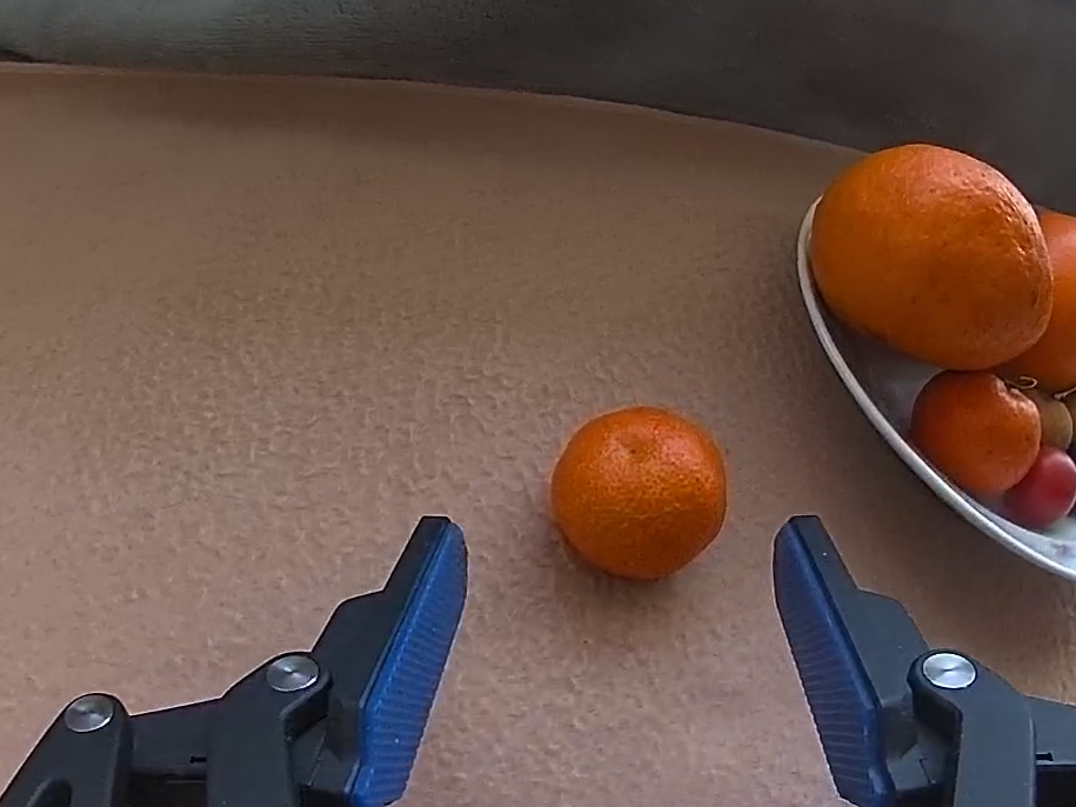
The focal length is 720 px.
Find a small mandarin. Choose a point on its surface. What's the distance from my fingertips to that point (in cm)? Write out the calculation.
Where the fingertips would meet: at (621, 533), depth ≈ 13.1 cm
Small mandarin: at (639, 491), depth ≈ 14.0 cm
Ahead = object depth − fingertip depth = 14.0 − 13.1 = 0.9 cm
Right of the fingertips ≈ 0.4 cm
Down from the fingertips ≈ -0.6 cm
Distance = √(ahead² + right² + down²) = √(0.9² + 0.4² + (-0.6)²) = 1.2 cm
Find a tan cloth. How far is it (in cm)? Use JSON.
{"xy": [107, 329], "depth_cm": 14.6}
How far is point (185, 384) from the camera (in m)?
0.15
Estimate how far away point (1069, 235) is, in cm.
22.1
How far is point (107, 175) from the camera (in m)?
0.17
